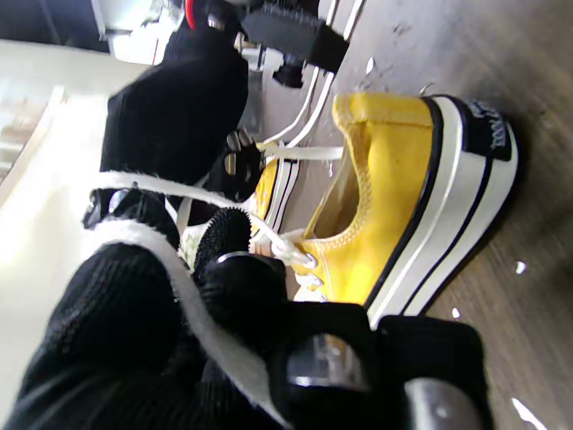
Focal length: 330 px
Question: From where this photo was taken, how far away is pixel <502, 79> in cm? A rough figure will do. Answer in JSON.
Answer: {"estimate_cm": 14}

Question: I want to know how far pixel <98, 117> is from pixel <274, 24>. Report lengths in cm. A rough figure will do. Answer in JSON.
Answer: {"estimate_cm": 76}

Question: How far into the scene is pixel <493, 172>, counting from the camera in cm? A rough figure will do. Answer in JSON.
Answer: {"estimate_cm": 12}

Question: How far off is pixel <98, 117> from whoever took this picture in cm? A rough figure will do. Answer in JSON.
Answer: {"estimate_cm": 77}

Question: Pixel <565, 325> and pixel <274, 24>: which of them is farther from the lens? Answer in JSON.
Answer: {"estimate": "pixel <274, 24>"}

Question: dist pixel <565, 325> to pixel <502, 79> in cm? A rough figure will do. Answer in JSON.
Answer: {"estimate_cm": 9}

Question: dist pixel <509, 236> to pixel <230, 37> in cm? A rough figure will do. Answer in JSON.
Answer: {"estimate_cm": 17}

